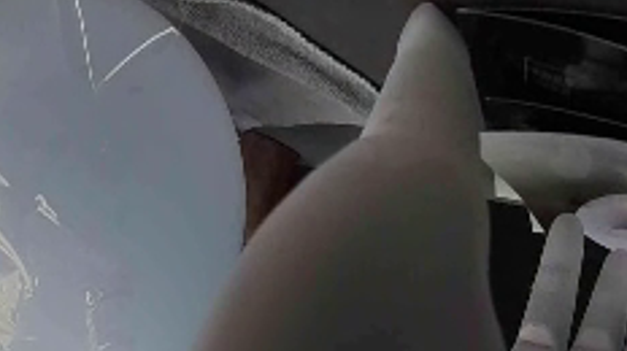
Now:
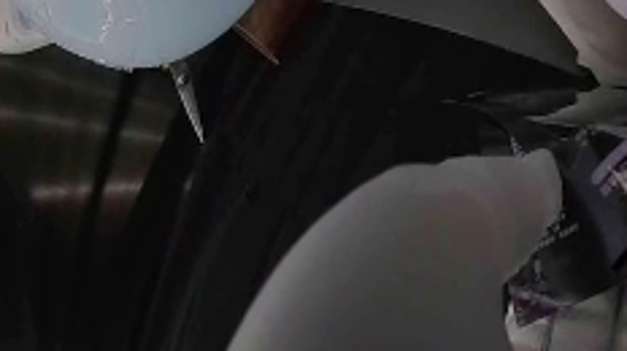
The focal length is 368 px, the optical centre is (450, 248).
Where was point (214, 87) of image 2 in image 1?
hidden
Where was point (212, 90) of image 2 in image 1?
hidden
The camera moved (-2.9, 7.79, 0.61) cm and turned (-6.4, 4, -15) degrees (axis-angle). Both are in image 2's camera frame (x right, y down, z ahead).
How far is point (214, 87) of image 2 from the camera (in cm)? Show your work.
Same point in image 1: hidden, so can't triangulate
Estimated depth ≈ 113.6 cm
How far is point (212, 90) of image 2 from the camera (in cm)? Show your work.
Same point in image 1: hidden, so can't triangulate
Estimated depth ≈ 113.4 cm
